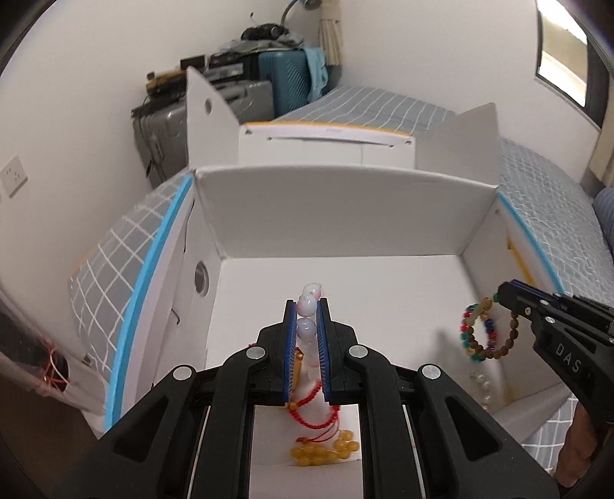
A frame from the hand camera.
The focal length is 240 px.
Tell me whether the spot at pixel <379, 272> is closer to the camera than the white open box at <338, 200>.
no
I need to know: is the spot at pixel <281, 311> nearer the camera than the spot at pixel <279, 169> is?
no
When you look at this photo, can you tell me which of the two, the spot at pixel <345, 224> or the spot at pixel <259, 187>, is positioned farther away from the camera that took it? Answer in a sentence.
Checking the spot at pixel <345, 224> against the spot at pixel <259, 187>, the farther from the camera turns out to be the spot at pixel <345, 224>.
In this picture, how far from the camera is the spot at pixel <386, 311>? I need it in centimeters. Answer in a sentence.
Relative to the camera, the spot at pixel <386, 311> sits at a depth of 23.3 centimetres.
